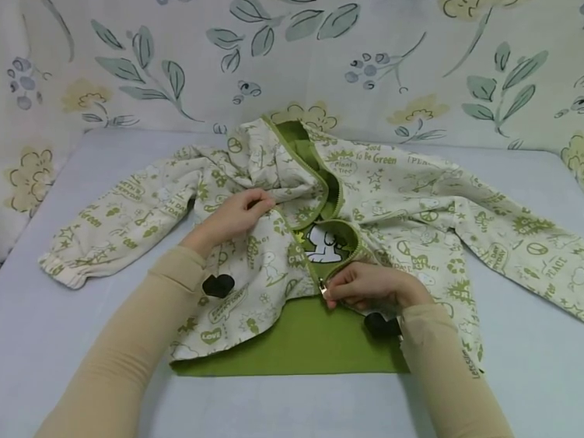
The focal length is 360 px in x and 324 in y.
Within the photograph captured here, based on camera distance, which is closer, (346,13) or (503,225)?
(346,13)

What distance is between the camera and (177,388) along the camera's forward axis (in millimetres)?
462

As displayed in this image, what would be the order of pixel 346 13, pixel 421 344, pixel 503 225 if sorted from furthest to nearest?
1. pixel 503 225
2. pixel 346 13
3. pixel 421 344

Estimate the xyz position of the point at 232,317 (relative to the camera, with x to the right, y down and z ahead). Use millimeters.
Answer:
(-77, 142, 482)

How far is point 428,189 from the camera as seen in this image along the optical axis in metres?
0.652

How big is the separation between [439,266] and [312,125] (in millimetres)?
389

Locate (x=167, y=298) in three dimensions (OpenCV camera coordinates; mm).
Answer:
(-136, 96, 405)

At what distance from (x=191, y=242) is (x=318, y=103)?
40.1 cm

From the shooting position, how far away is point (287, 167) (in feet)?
1.872

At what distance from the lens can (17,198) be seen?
0.597 meters

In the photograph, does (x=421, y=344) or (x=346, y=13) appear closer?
(x=421, y=344)

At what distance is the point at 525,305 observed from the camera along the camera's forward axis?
0.544 metres

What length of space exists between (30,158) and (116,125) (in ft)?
0.605

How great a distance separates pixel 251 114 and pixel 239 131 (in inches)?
4.62

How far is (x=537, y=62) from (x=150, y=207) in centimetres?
68.8

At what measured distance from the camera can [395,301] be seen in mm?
478

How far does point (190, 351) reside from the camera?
1.504 ft

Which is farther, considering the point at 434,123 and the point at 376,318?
the point at 434,123

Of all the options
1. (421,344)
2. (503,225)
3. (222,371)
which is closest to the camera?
(421,344)

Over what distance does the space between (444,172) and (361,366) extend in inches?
14.66

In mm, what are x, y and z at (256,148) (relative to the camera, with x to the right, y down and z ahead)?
(-56, -125, 576)

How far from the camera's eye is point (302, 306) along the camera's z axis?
531 mm

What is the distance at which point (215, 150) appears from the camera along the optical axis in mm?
659
